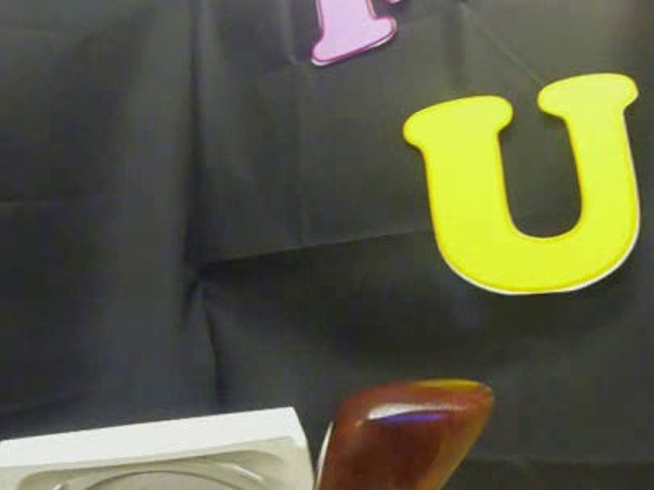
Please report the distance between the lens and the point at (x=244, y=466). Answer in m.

Approximately 0.314 m

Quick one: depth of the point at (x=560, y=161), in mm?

Approximately 624 mm

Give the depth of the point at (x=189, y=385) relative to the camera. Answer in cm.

Approximately 103.5 cm

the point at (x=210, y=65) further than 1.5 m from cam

No

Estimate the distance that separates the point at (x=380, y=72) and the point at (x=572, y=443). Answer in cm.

Approximately 68.0 cm

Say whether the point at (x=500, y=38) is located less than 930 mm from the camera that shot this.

Yes

